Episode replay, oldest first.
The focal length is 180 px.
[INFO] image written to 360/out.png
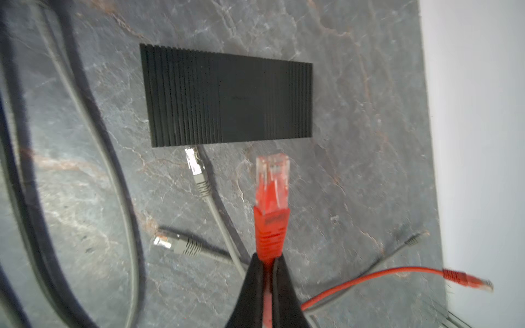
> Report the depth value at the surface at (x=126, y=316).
roughly 165 millimeters
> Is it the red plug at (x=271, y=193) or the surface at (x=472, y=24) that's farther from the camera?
the surface at (x=472, y=24)
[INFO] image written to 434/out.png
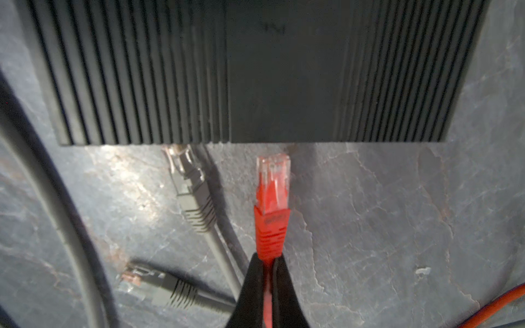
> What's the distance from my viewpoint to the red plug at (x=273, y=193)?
roughly 73 millimeters
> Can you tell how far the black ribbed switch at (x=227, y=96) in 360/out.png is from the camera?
roughly 149 millimeters
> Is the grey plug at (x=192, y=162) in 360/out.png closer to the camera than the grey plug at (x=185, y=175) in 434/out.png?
nope
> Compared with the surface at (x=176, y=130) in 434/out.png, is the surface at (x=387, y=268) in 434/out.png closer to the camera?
nope
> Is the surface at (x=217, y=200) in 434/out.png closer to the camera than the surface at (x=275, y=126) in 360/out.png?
yep
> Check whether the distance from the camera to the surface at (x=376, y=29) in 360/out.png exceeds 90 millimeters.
yep
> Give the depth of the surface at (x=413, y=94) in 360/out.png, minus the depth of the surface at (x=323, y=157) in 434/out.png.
175 millimeters
